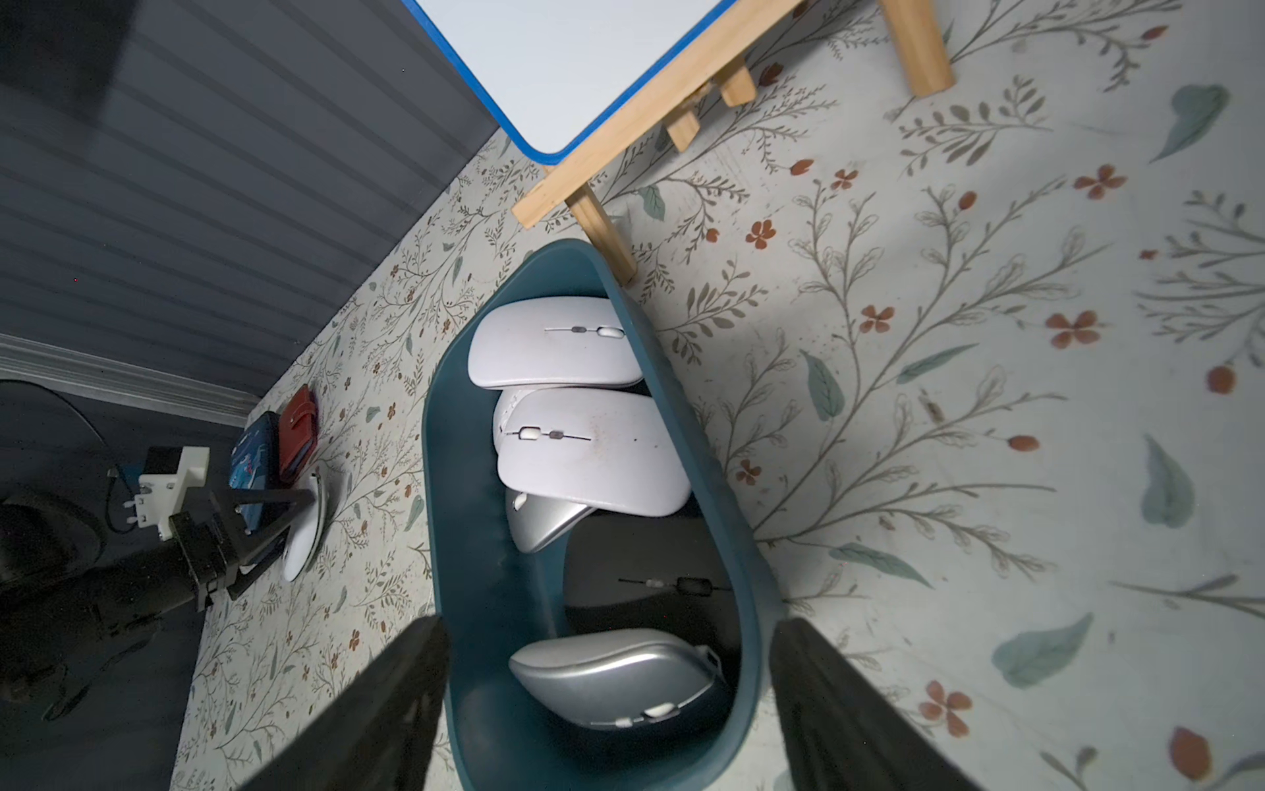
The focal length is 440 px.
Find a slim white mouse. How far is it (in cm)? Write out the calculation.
Position in the image: (551, 339)
Opposite edges: (553, 297), (554, 385)
Size in pixels = √((554 − 553)² + (385 − 297)²) = 88 px
Actual size ≈ 5.2 cm
Distance from the camera = focal length × actual size / size in pixels = 440 × 5.2 / 88 = 26.0 cm
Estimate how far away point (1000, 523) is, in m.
0.157
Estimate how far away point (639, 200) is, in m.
0.320
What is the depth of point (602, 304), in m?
0.268
